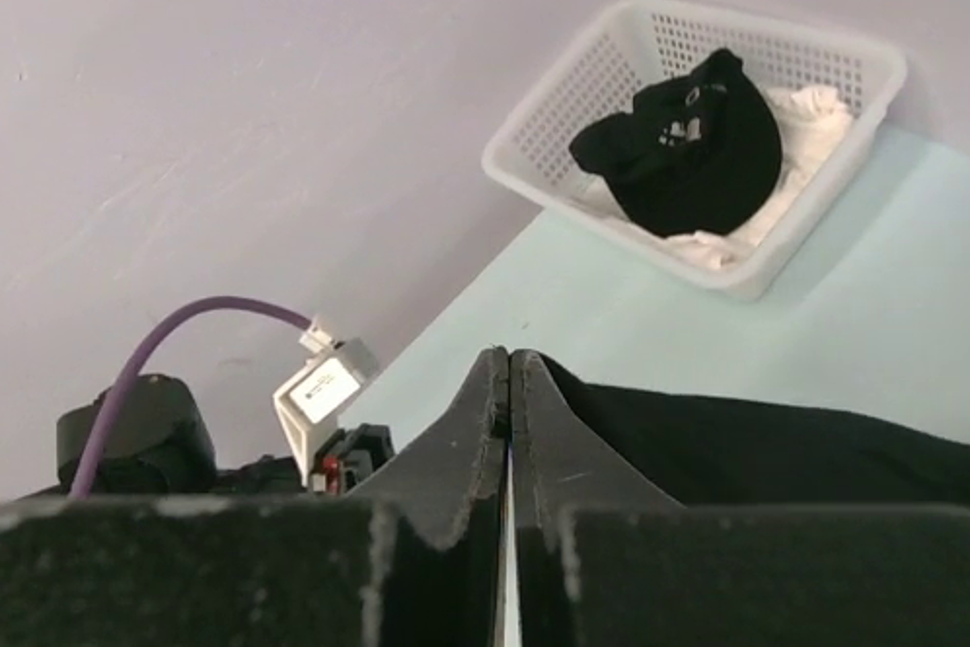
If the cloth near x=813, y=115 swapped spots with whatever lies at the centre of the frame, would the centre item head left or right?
Right.
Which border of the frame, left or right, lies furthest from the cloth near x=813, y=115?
Left.
